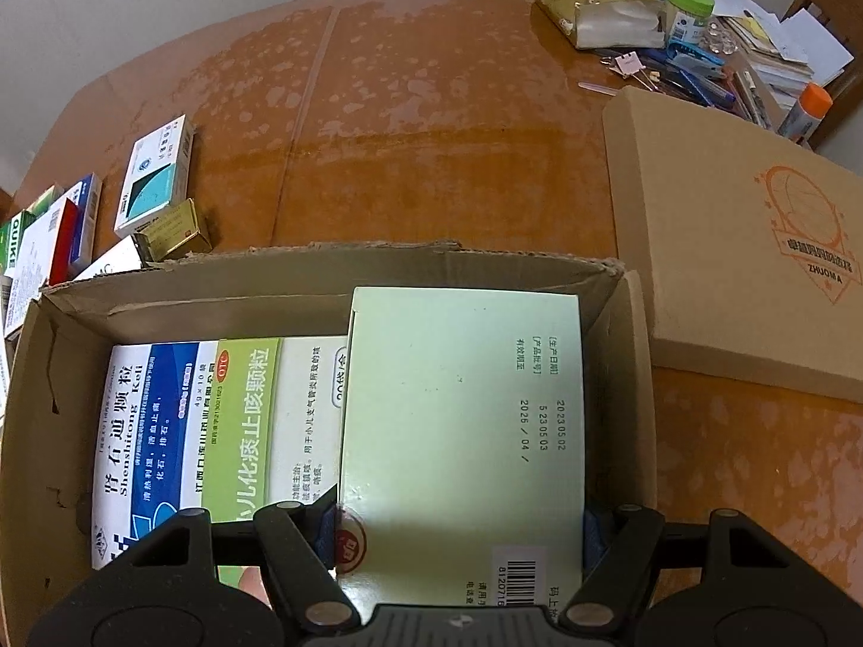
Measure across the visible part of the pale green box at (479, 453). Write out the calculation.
True span ≈ 6.3 cm
Edge pixels: (341, 449), (584, 457)
Apparent span = √((584 − 341)² + (457 − 449)²) = 243 px
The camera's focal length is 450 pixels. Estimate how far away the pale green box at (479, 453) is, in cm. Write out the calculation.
Depth = focal length × true span / apparent span = 450 × 6.3 / 243 = 11.7 cm
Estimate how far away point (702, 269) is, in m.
0.220
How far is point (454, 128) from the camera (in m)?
0.295
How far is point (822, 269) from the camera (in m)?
0.221
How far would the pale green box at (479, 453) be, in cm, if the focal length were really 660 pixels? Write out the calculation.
Depth = focal length × true span / apparent span = 660 × 6.3 / 243 = 17.1 cm
